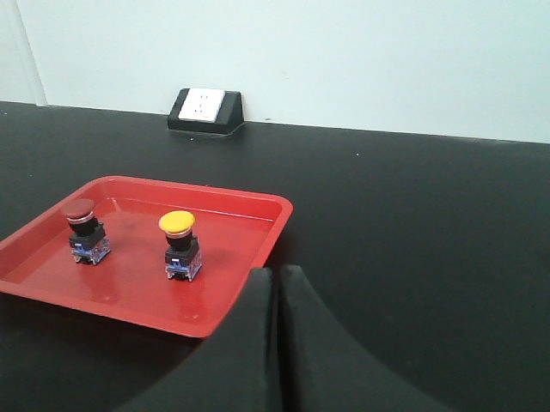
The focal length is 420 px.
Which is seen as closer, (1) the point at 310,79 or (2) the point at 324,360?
(2) the point at 324,360

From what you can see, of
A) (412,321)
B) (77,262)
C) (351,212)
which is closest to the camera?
(412,321)

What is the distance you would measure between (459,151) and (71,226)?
2.133ft

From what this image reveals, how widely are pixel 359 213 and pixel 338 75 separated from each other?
0.363 metres

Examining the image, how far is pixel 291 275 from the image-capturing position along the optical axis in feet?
0.374

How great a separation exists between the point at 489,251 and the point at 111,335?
446 mm

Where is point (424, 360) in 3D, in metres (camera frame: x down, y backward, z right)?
(0.154, -0.394, 0.139)

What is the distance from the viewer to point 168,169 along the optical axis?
0.772 meters

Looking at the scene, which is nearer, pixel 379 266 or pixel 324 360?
pixel 324 360

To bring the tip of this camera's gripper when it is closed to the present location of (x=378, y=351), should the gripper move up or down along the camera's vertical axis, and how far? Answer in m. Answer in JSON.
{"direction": "down", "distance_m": 0.120}

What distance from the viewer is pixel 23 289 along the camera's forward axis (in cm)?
45.5

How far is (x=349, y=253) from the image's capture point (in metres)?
0.534

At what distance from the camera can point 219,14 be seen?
0.875m

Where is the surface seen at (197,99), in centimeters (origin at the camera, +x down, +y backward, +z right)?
(-20.8, -94.1, -17.0)

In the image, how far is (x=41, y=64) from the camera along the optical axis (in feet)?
3.576

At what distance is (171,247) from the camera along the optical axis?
0.493 m

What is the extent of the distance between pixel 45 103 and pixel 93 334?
0.907 meters

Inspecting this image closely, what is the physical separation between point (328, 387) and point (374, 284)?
0.438 metres

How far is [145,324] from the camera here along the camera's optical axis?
0.407 m

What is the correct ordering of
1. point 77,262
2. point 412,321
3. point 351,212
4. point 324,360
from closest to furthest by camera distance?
point 324,360, point 412,321, point 77,262, point 351,212

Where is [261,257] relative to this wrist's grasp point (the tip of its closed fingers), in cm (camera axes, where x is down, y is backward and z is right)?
(4.3, -36.5, -1.4)

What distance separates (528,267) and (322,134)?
48.0cm

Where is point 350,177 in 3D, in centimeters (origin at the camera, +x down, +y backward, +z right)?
(-2.6, -71.4, 12.8)

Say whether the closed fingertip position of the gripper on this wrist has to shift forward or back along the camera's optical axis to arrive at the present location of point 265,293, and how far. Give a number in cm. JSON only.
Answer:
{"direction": "back", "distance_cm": 2.2}

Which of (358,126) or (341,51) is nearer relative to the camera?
(341,51)

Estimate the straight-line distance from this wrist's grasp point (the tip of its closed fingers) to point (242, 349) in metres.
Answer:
0.045

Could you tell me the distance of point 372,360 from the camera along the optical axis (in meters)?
0.073
